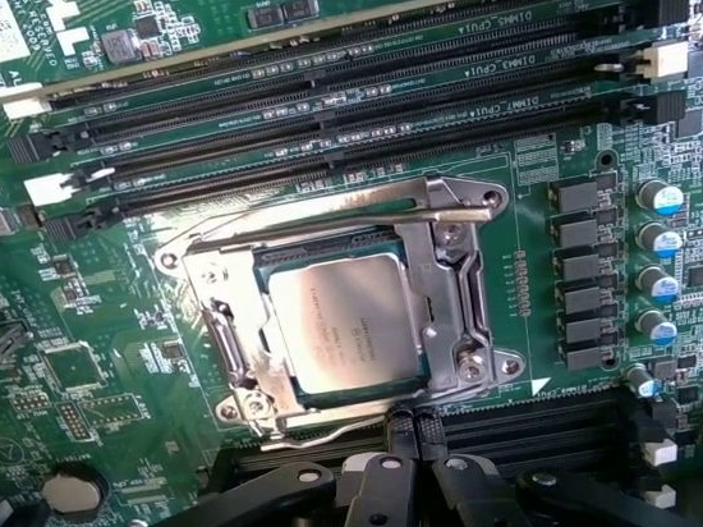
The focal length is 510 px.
measured depth of the cpu located at (348, 329) (mm) = 148
the spot at pixel (298, 445) z distance from camera (mm) = 174
nearer to lens (the spot at pixel (641, 164) / the spot at pixel (54, 274)) = spot at pixel (641, 164)
